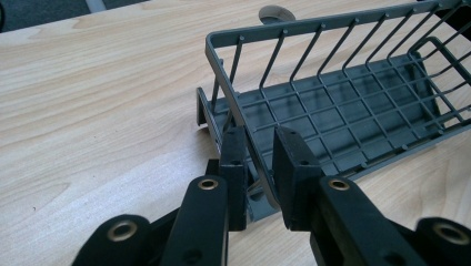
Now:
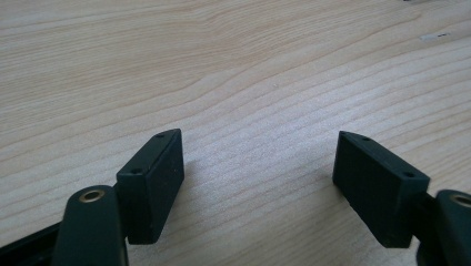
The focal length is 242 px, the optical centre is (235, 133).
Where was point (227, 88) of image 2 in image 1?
out of view
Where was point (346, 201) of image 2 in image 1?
on the gripper
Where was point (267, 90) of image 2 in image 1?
out of view
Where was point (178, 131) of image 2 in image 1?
on the gripper
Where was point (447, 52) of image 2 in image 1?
out of view
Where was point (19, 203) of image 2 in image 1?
out of view
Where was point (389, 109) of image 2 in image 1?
out of view
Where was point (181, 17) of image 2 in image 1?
out of view
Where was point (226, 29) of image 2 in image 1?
out of view
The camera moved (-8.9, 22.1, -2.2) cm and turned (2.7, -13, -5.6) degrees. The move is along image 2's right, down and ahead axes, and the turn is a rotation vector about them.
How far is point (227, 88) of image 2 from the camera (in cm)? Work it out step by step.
Match in image 1: out of view, so can't triangulate
Depth ≈ 13.4 cm
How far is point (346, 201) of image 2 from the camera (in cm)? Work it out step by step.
Match in image 1: it moves with the camera, so can't triangulate
Depth ≈ 10.4 cm
